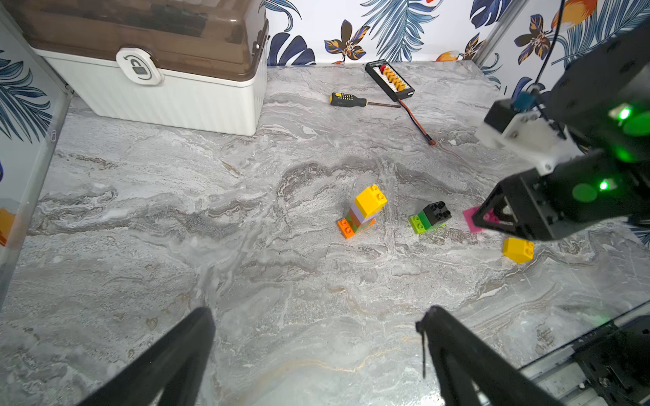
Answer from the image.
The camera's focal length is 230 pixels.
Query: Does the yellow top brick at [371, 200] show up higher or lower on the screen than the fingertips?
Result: Higher
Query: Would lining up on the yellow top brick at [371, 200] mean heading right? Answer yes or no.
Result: Yes
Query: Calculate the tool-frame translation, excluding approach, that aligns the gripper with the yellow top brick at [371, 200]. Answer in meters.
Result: Right by 0.075 meters, then down by 0.073 meters
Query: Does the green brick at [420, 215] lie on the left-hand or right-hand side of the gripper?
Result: Right
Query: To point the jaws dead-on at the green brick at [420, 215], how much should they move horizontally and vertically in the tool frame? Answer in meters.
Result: Right by 0.186 meters, then down by 0.135 meters
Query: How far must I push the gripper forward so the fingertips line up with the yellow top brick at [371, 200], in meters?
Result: 0.230 meters
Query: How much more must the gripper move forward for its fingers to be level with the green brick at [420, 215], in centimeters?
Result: 29.2 centimeters
